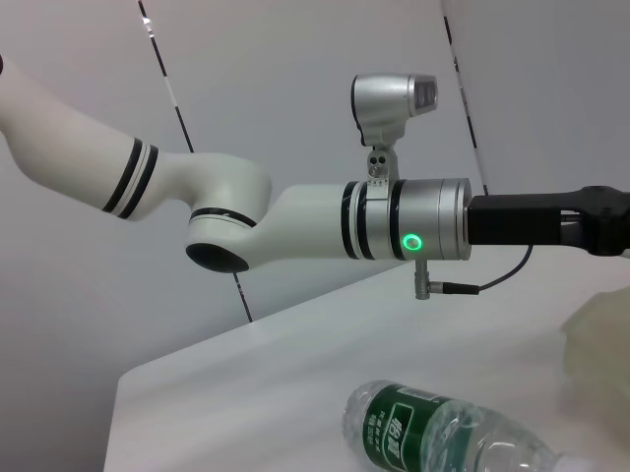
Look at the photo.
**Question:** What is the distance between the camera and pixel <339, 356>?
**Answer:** About 66.8 cm from the camera.

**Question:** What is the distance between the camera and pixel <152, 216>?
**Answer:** About 84.6 cm from the camera.

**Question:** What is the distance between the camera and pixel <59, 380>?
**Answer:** About 85.2 cm from the camera.

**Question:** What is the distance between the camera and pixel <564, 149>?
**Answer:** About 74.2 cm from the camera.

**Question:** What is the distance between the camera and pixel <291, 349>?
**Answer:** About 73.2 cm from the camera.

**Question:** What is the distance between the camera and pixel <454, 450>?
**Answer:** About 36.6 cm from the camera.

